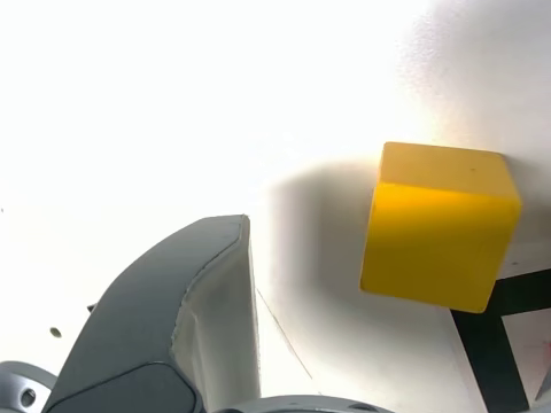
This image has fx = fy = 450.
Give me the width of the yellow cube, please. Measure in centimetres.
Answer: ~4.0 centimetres
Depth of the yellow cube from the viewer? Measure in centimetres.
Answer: ~12.9 centimetres
